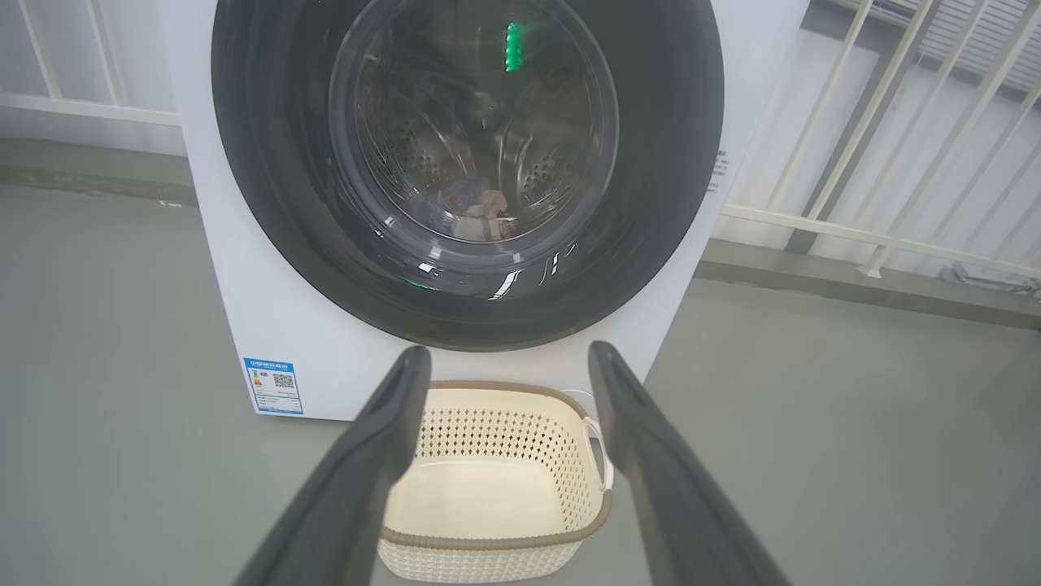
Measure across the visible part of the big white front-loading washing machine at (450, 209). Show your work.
Real size ≈ 56.8 cm
Edge pixels: (201, 209), (719, 209)
Size in pixels = 719 - 201 = 518 px
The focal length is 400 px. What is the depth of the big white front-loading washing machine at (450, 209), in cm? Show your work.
Depth = focal length · real size / size in pixels = 400 · 56.8 / 518 = 43.9 cm
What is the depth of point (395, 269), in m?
0.45
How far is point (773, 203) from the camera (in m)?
1.39
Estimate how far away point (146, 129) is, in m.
1.04
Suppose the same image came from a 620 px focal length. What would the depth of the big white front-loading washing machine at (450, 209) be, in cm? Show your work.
Depth = focal length · real size / size in pixels = 620 · 56.8 / 518 = 68.0 cm
